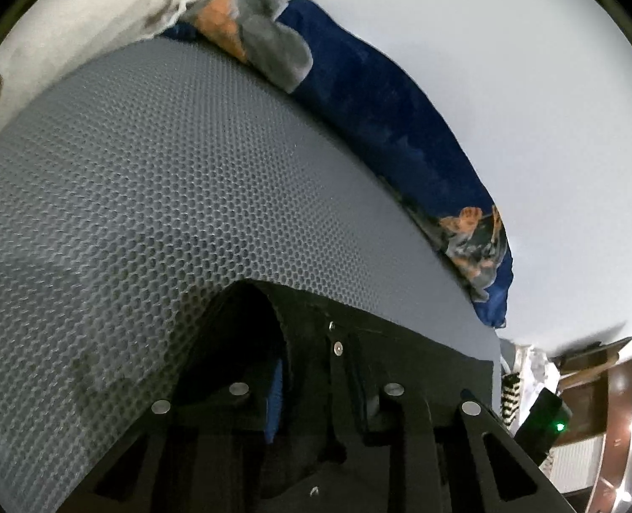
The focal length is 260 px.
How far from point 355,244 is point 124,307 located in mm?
187

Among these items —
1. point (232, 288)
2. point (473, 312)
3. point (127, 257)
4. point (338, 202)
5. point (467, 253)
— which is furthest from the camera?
point (473, 312)

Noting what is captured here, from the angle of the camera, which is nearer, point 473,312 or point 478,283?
point 478,283

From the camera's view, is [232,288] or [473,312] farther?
[473,312]

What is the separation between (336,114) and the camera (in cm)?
23.5

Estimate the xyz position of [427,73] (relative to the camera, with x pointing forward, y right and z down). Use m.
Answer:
(0.263, 0.149, -0.249)

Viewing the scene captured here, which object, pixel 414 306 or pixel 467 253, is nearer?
pixel 414 306

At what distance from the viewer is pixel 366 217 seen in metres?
0.263

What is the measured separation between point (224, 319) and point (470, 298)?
21.84 inches

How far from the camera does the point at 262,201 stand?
169mm

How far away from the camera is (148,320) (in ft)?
0.321

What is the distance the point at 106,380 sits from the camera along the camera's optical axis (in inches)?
2.90

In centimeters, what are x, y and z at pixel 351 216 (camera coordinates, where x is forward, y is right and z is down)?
(24.3, 3.4, -3.8)

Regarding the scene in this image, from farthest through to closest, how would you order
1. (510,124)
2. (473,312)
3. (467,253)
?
(473,312)
(467,253)
(510,124)

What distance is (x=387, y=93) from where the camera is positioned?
22.1cm

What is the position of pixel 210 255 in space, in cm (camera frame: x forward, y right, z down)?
(13.1, -5.6, -0.1)

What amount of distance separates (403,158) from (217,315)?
252mm

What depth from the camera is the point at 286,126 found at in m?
0.218

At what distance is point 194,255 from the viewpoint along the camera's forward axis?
0.410 ft

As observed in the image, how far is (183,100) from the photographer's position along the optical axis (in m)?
0.146

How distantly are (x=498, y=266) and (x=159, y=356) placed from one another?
0.531 metres

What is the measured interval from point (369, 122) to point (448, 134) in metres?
0.110

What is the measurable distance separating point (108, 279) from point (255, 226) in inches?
3.69
